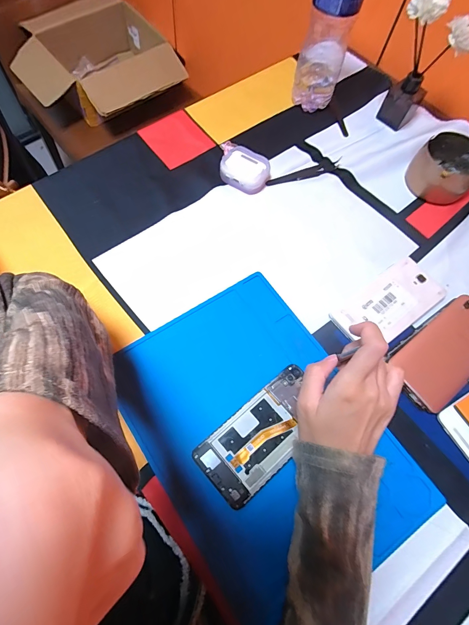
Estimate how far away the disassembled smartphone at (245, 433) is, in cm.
33.0
